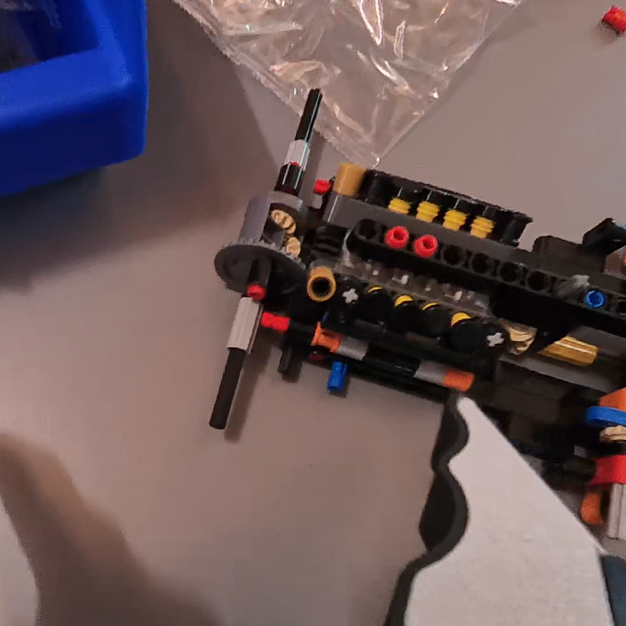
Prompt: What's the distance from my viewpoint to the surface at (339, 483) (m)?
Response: Roughly 0.170 m from the viewpoint.

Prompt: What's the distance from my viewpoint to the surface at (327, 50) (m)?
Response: Roughly 0.232 m from the viewpoint.

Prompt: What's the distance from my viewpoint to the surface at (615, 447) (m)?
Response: Roughly 0.179 m from the viewpoint.

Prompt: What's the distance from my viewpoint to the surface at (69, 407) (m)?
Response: Roughly 0.157 m from the viewpoint.

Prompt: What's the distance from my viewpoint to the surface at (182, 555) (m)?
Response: Roughly 0.148 m from the viewpoint.

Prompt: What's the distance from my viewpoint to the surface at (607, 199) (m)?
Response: Roughly 0.240 m from the viewpoint.

